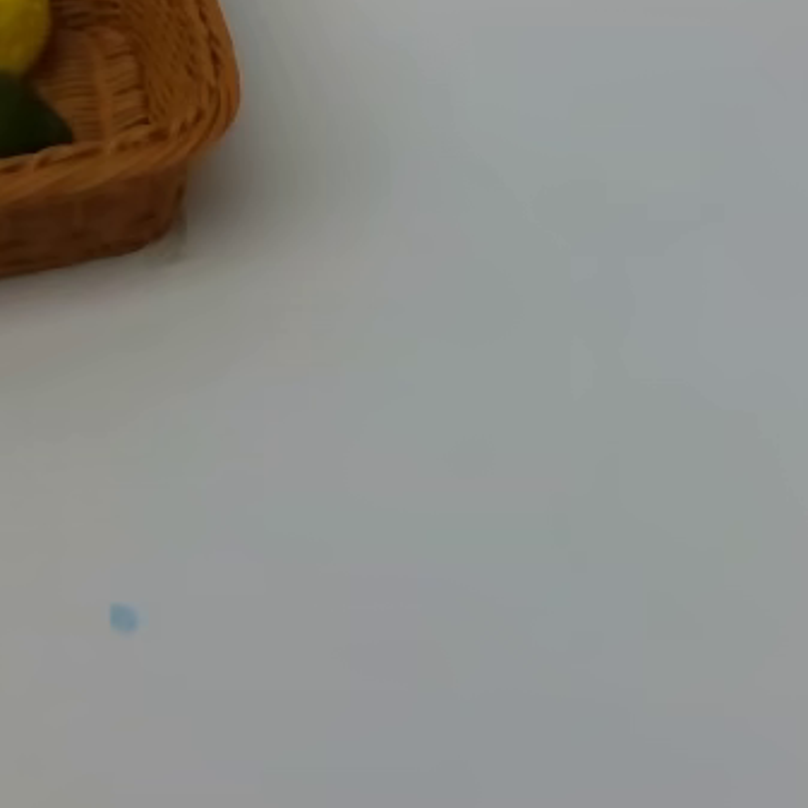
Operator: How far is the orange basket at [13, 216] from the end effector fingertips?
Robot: 402 mm in a straight line.
